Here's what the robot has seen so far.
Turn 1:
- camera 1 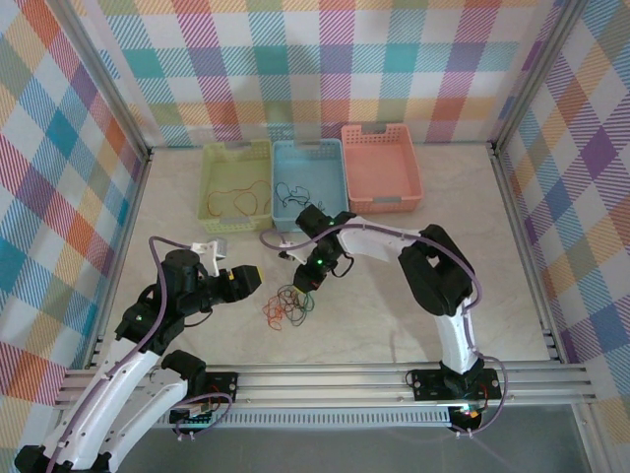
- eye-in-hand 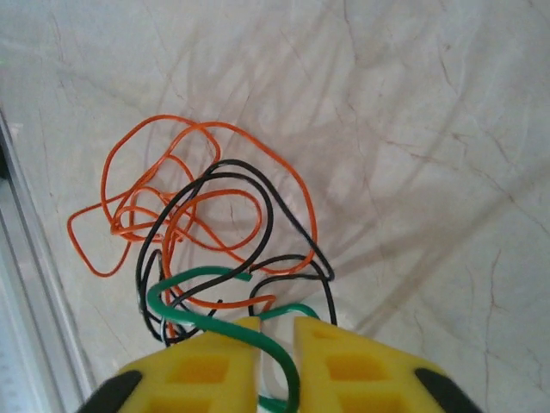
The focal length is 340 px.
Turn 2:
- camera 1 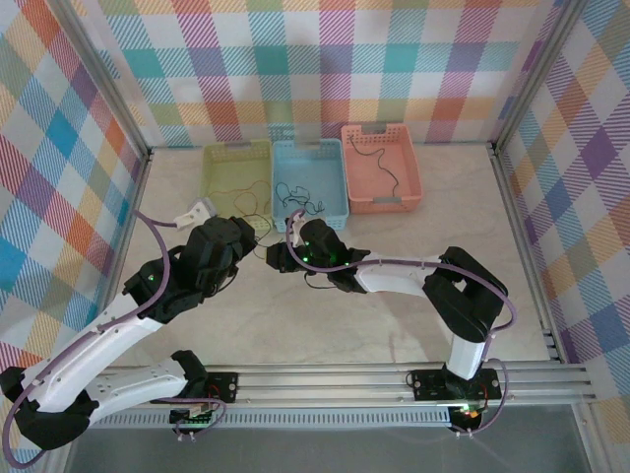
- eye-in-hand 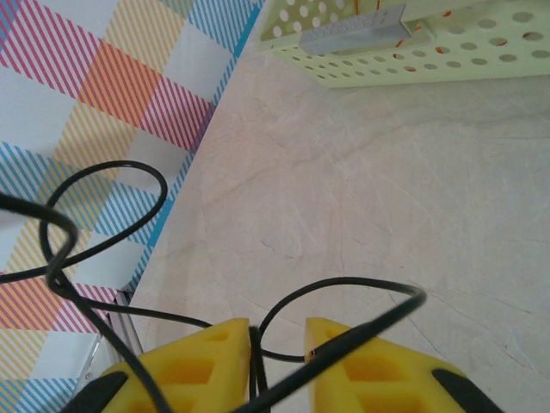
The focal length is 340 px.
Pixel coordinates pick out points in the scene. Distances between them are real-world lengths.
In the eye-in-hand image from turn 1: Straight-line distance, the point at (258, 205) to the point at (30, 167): 177 millimeters.
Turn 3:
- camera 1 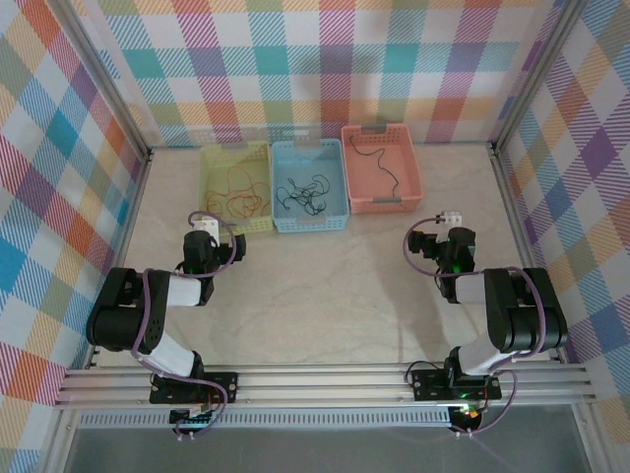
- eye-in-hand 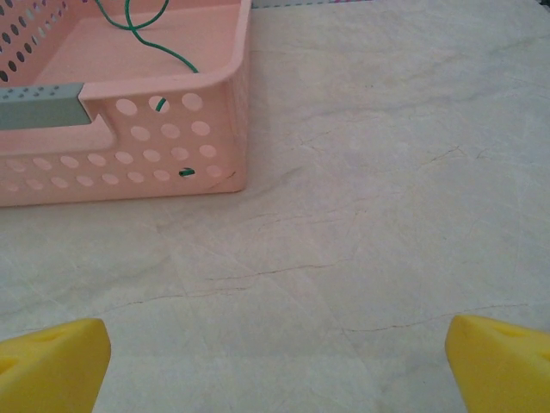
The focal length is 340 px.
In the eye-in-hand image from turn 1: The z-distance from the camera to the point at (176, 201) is 137 millimeters.
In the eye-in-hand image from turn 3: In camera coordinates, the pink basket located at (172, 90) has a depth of 133 millimeters.
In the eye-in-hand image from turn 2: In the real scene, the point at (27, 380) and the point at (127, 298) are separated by 193 millimeters, point to point.
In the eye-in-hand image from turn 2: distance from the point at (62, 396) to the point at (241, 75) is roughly 604 millimeters
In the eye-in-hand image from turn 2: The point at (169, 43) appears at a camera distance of 495 millimeters.
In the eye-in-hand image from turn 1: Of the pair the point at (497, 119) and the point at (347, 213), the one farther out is the point at (347, 213).
